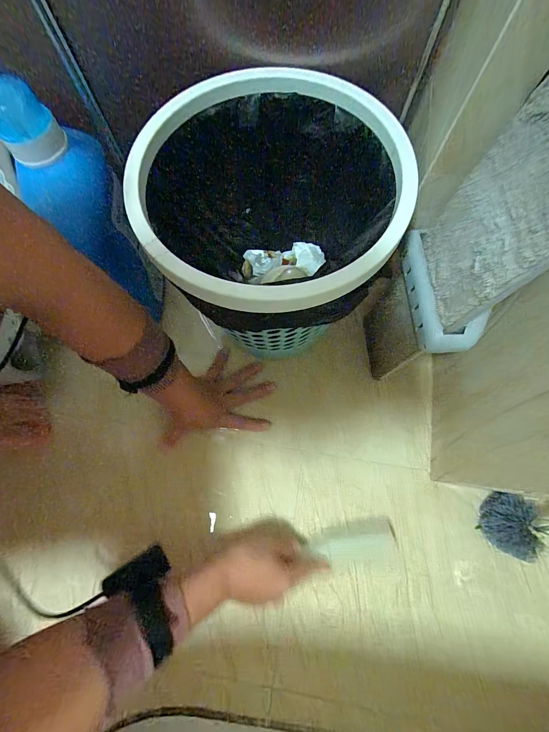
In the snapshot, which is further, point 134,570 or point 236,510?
point 236,510

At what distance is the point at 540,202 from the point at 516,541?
40.9 centimetres

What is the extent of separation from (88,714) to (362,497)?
36.1 centimetres

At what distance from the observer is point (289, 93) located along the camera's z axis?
348mm

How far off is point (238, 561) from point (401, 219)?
396mm

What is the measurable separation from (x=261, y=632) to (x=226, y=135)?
61.1 cm

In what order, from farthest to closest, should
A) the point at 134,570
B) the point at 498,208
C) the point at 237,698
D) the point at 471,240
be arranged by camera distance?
1. the point at 237,698
2. the point at 134,570
3. the point at 471,240
4. the point at 498,208

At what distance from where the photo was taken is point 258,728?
15.60 inches

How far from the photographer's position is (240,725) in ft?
1.305

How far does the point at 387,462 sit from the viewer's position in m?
0.485

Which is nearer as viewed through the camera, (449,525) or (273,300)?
(273,300)

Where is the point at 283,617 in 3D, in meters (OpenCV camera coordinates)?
(0.012, 0.334, 0.432)

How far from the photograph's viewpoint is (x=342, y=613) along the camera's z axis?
1.414 ft

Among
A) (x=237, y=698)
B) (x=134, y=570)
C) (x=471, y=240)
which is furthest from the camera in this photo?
(x=237, y=698)

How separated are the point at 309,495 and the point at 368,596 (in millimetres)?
144

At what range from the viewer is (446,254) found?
0.310 meters

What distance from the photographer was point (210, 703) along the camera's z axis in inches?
16.03

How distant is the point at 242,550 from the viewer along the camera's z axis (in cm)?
39.1

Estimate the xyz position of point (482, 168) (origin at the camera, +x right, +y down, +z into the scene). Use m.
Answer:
(0.169, -0.160, 0.264)

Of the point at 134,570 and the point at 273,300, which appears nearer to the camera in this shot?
the point at 273,300

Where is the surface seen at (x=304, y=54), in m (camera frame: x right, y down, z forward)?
(0.029, -0.302, 0.315)

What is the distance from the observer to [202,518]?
0.483 metres

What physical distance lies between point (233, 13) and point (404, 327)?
35.9 cm
